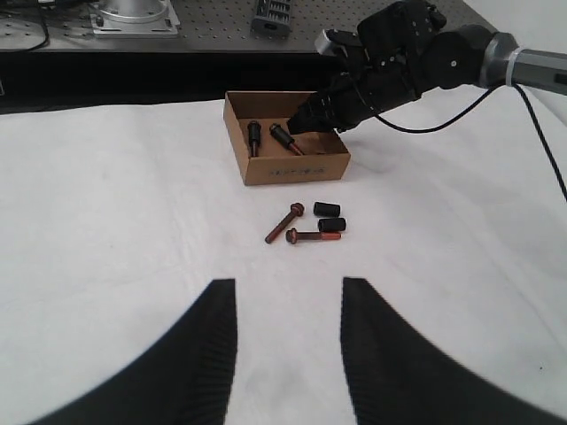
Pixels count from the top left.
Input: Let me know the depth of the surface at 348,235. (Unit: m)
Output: approx. 0.558 m
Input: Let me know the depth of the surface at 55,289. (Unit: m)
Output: approx. 0.437 m
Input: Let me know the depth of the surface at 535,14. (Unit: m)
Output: approx. 0.840 m
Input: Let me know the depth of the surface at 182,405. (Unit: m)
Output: approx. 0.064 m
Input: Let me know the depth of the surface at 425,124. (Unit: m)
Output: approx. 0.750 m
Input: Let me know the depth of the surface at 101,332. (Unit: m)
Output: approx. 0.419 m
